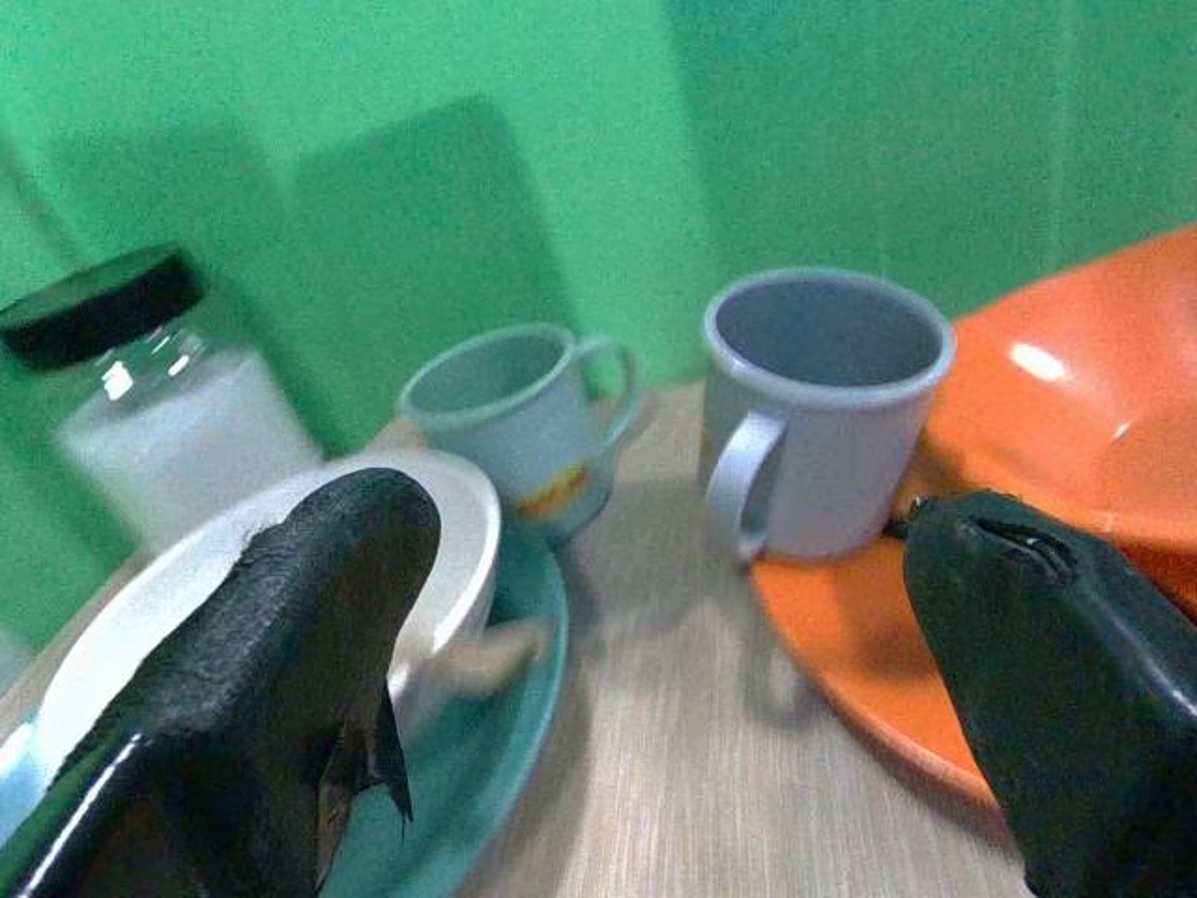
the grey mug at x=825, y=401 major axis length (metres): 0.107
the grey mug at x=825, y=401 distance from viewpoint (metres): 0.224
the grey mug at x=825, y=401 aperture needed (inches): 2.8
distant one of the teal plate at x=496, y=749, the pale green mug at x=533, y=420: pale green mug
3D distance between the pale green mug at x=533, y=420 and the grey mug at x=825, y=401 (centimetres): 13.3
